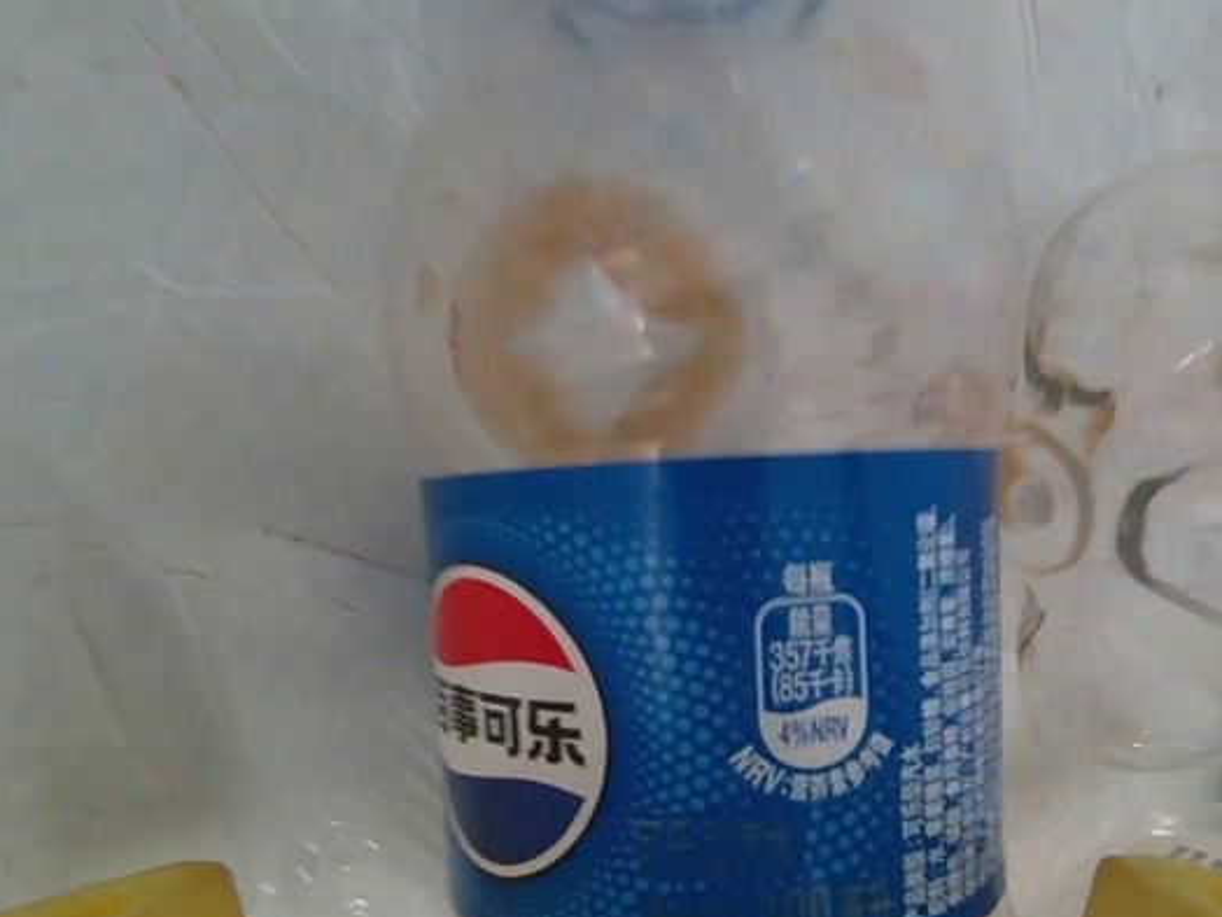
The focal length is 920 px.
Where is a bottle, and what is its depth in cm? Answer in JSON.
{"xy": [756, 864], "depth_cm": 6.9}
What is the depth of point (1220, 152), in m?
0.164
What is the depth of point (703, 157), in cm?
12.1
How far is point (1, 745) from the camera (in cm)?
9.4
